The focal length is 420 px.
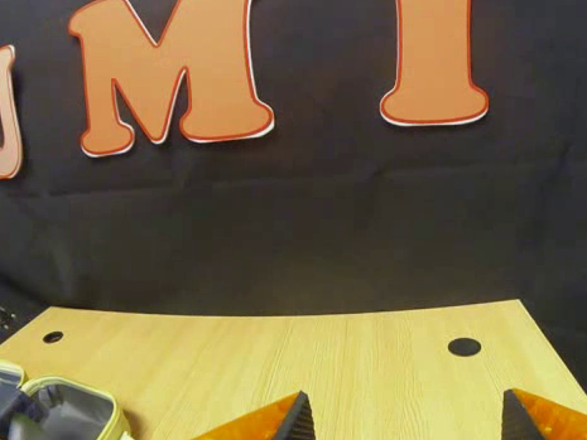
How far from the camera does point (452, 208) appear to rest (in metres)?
0.627

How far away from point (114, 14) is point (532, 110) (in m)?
0.706

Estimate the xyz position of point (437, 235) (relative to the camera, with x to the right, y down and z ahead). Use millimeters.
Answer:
(241, 29, 654)

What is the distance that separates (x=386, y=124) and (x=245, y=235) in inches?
12.55

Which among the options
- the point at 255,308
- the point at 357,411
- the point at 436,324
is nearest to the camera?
the point at 357,411

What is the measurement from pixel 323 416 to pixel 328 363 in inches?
5.05

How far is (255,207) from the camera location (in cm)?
67.9

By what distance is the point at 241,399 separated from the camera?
0.563 meters

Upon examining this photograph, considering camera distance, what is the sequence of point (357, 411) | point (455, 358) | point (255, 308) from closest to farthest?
point (357, 411) → point (455, 358) → point (255, 308)

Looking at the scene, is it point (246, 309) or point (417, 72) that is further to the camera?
point (246, 309)

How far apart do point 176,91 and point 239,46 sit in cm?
12.8

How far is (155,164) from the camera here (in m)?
0.670

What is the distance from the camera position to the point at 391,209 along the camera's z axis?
25.38 inches

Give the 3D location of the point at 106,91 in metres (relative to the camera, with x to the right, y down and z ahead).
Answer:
(-0.333, -0.241, 0.615)

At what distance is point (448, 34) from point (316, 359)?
2.004 feet

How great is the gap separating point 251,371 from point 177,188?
365 millimetres

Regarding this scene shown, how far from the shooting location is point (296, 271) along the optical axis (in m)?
0.729

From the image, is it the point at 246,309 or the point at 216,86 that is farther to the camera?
the point at 246,309

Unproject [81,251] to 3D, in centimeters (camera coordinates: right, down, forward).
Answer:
(-46.6, 7.3, 79.4)

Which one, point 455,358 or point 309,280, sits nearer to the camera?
point 455,358

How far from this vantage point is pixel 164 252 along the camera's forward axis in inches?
29.76

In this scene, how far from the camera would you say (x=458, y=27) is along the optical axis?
1.612ft

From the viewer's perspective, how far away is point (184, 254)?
74.9cm
